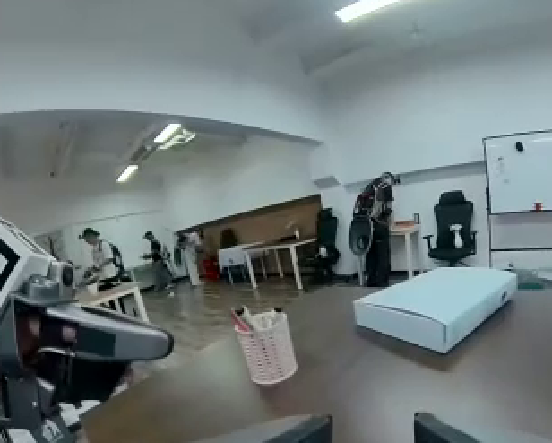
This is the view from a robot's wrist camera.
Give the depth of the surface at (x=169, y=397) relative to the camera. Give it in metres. 0.44 meters.
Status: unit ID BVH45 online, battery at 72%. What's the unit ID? The unit ID is BVH45.
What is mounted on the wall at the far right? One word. Whiteboard
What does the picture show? A room with white walls where several people stand near tables, seen from over a dark tabletop with a box and a pink basket on it.
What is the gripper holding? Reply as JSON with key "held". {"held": null}
